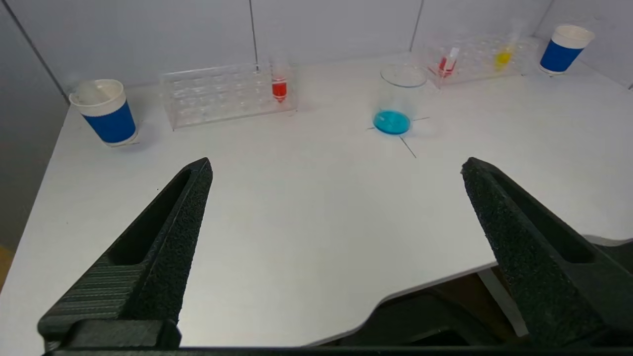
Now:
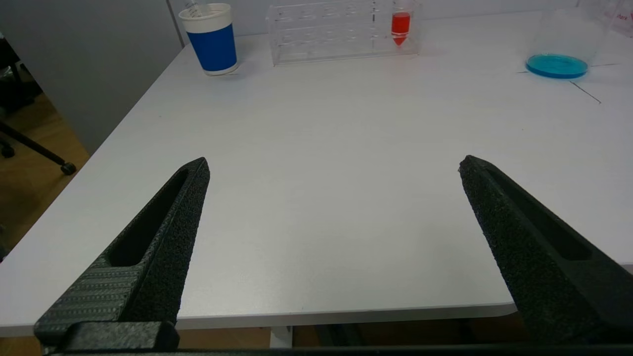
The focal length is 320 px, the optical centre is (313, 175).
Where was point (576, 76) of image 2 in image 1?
[404, 132]
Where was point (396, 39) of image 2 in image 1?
[278, 100]
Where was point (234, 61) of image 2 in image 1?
[134, 130]
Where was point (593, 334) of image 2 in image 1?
on the gripper
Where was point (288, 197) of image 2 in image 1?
[211, 275]
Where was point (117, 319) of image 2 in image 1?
on the gripper
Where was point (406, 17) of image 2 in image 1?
[283, 84]
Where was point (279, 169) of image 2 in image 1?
[200, 250]
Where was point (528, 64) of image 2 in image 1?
[374, 121]
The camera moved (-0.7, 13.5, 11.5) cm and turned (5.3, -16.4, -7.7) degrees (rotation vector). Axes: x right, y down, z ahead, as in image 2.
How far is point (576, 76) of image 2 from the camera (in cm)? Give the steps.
Same point in image 1: (404, 132)
Lens distortion: small
With the camera's turn undone = (404, 132) rotated by (-5.3, 16.4, 7.7) degrees = (518, 179)
Parallax in y = 179 - 76 = 103 px
Pixels from centre = 179 - 175 = 4 px
Depth = (focal length * move down - pixels from centre * move ahead) / parallax = (320 * 13.5 - 4 * 11.5) / 103 = (4320 - 46) / 103 = 4274 / 103 = 41.5 cm
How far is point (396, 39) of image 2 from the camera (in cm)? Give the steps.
Same point in image 1: (278, 100)
Lens distortion: small
With the camera's turn undone = (278, 100) rotated by (-5.3, 16.4, 7.7) degrees = (378, 132)
Parallax in y = 132 - 39 = 93 px
Pixels from centre = 132 - 175 = -43 px
Depth = (focal length * move down - pixels from centre * move ahead) / parallax = (320 * 13.5 - (-43) * 11.5) / 93 = (4320 - (-494.5)) / 93 = 4814.5 / 93 = 51.8 cm
